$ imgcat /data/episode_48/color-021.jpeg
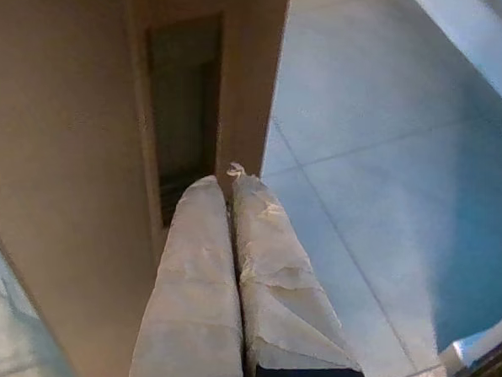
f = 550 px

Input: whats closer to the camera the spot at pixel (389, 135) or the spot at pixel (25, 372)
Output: the spot at pixel (25, 372)
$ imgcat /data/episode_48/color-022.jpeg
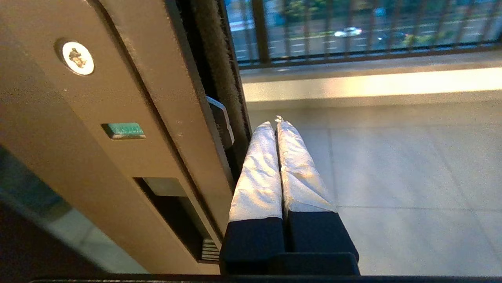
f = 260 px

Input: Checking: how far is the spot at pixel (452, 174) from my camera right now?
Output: 1.31 metres
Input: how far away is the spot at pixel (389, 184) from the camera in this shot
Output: 1.32 metres
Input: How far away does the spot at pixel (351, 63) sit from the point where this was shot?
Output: 1.66 metres
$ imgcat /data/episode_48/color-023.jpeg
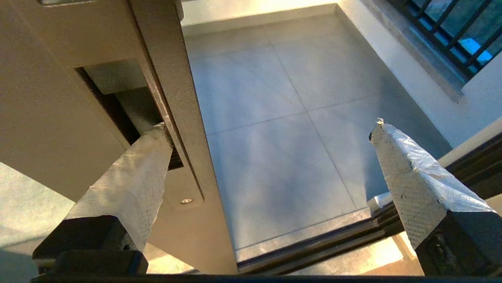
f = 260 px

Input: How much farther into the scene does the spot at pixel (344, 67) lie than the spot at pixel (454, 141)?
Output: 0.35 metres
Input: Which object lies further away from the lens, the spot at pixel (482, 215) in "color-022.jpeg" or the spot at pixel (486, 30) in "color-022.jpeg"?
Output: the spot at pixel (486, 30) in "color-022.jpeg"
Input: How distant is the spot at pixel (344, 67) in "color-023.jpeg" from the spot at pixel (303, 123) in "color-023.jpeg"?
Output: 0.54 metres
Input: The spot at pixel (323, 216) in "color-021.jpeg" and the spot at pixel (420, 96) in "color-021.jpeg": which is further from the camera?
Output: the spot at pixel (420, 96) in "color-021.jpeg"
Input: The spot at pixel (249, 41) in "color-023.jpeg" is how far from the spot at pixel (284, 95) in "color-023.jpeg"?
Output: 0.51 metres
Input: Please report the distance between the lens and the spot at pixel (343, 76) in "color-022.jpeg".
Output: 1.64 metres
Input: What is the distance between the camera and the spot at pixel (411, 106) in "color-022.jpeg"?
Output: 1.70 metres
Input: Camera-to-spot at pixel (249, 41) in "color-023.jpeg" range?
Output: 1.74 metres
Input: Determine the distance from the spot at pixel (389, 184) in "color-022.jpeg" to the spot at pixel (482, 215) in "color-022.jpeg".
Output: 0.39 metres
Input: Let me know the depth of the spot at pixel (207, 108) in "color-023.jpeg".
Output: 1.45 metres
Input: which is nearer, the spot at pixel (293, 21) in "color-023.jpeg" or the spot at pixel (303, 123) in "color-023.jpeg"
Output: the spot at pixel (303, 123) in "color-023.jpeg"
